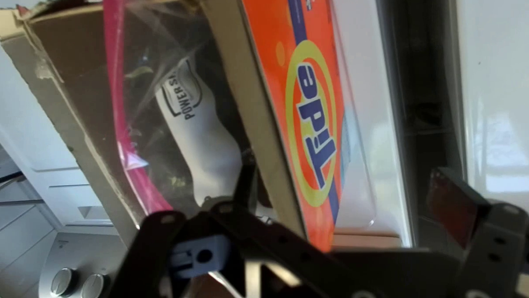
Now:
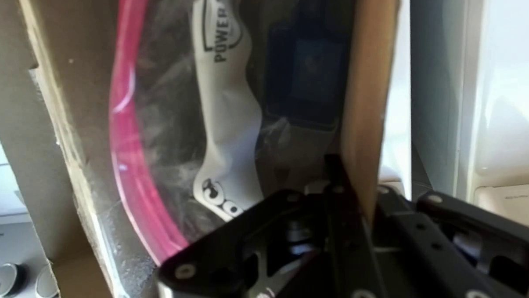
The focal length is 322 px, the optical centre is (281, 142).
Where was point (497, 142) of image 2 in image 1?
hidden
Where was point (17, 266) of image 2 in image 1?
[72, 272]
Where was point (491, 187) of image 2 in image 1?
hidden
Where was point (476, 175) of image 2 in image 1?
hidden
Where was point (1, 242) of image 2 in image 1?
[65, 248]
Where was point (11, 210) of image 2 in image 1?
[75, 221]
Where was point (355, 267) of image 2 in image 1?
on the gripper
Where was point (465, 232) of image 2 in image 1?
on the gripper
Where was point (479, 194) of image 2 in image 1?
hidden
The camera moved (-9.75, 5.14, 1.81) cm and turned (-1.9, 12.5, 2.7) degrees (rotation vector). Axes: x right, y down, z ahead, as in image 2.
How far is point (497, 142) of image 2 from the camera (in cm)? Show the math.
Match in image 1: hidden, so can't triangulate
Estimated depth ≈ 39.0 cm
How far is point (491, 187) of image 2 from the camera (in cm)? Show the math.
Match in image 1: hidden, so can't triangulate
Estimated depth ≈ 42.3 cm
